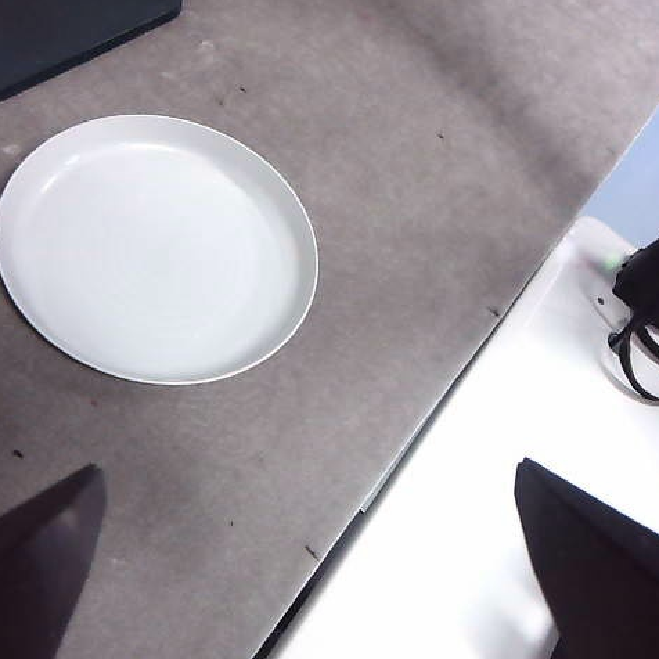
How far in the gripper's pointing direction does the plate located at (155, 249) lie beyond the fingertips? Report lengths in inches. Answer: about 10.8 in
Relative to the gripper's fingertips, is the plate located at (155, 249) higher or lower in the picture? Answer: higher
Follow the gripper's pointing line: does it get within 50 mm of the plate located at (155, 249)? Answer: no
